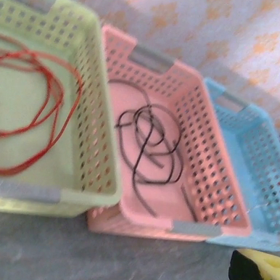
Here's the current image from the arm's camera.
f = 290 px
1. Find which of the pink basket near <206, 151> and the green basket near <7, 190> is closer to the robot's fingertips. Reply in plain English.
Closer one's the green basket.
